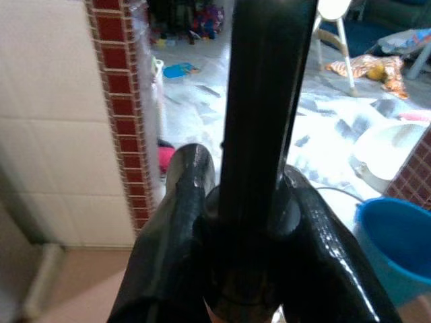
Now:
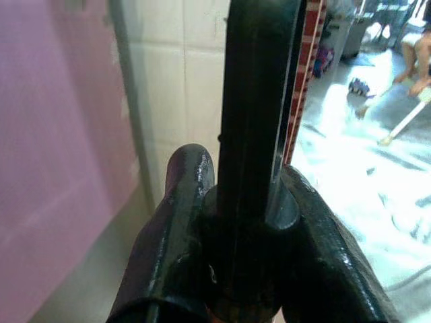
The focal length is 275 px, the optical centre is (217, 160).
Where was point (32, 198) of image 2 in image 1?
out of view
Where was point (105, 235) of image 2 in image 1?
out of view
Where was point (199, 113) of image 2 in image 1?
[24, 75]
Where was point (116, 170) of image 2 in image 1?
out of view
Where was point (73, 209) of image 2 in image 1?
out of view
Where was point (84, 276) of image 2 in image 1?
out of view
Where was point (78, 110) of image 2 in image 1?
out of view
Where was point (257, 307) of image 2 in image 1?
on the gripper
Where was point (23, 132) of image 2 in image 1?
out of view
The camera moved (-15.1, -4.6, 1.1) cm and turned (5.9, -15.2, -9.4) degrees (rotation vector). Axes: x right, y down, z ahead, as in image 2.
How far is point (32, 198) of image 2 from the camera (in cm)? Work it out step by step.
In image 1: out of view, so can't triangulate
Estimated depth ≈ 34.8 cm
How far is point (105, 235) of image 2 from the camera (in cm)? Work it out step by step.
In image 1: out of view, so can't triangulate
Estimated depth ≈ 51.2 cm
